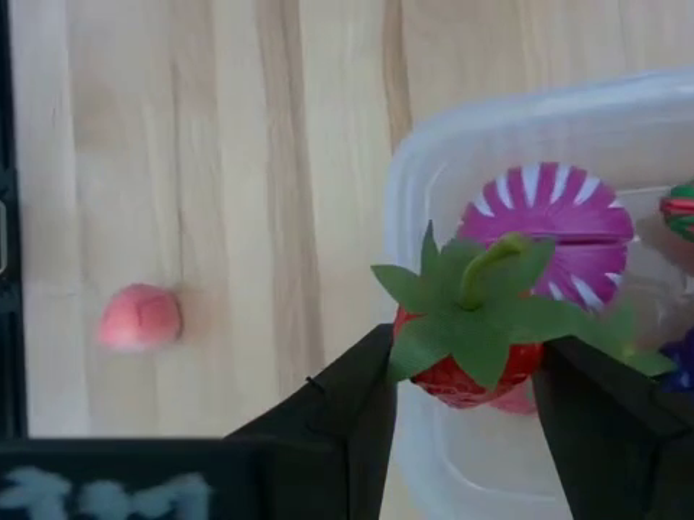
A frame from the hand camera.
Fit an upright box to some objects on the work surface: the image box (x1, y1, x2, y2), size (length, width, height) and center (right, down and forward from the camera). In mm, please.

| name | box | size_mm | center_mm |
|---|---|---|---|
| small pink toy | [98, 283, 182, 351] | [28, 21, 28] | [-88, 25, 225] |

